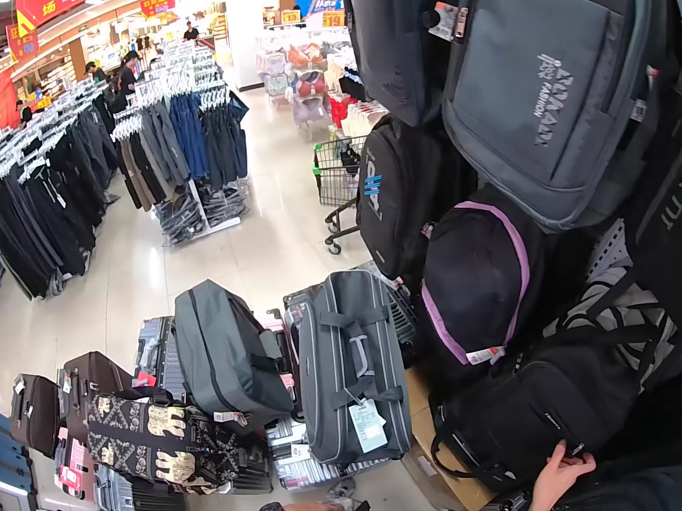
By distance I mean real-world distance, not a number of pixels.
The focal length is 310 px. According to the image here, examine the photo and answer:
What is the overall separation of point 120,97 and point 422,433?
432.0 cm

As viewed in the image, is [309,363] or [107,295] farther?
[107,295]

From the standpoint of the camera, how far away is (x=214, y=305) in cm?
90.7

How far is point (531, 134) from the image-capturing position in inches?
12.55

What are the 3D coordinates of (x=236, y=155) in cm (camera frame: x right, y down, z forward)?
(-72.7, -69.1, 199.2)

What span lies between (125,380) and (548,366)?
155.3 cm

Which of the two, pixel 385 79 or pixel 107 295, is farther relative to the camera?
pixel 107 295

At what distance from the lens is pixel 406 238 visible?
0.790m

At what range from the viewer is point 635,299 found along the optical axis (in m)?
0.370

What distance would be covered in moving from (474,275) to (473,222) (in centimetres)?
13.5

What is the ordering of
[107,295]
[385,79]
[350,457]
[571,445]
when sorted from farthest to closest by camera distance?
[107,295] > [350,457] > [385,79] > [571,445]

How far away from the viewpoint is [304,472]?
790mm

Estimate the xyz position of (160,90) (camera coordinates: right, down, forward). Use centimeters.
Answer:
(-116.5, -103.9, 152.2)

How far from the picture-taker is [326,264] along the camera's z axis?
230.7 cm

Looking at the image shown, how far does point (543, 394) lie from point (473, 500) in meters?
0.725

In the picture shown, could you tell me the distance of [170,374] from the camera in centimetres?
98.1

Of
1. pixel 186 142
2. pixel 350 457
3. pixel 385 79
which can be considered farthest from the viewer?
pixel 186 142

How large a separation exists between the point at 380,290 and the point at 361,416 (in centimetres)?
34.4

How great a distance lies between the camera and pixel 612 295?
0.397 m

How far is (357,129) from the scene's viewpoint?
2.160m

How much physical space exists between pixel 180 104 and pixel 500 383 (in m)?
2.054

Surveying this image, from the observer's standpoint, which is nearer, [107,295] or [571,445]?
[571,445]

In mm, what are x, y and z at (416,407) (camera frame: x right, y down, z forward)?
(275, 564, 1026)
